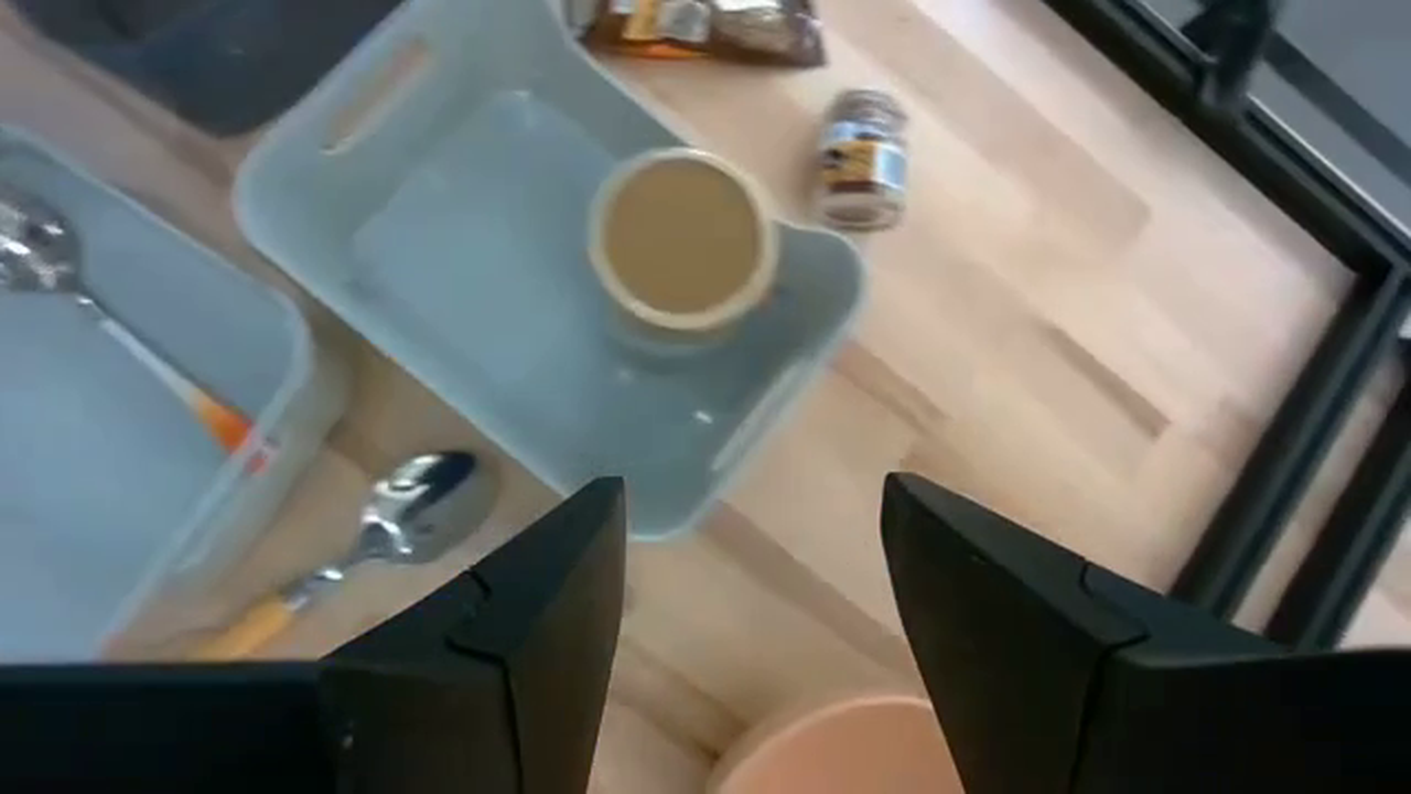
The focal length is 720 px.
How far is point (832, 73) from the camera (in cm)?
36.0
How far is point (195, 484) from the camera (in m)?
0.297
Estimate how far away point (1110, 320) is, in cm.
36.9
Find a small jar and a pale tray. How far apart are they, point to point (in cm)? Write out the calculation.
Small jar: pixel (860, 159), depth ≈ 31.6 cm
Pale tray: pixel (422, 221), depth ≈ 32.0 cm
Difference in the image plane ≈ 19.7 cm
Depth difference = 32.0 − 31.6 = 0.4 cm
Straight-line distance = √(difference in the image plane² + depth difference²) = √(19.7² + 0.4²) = 19.7 cm
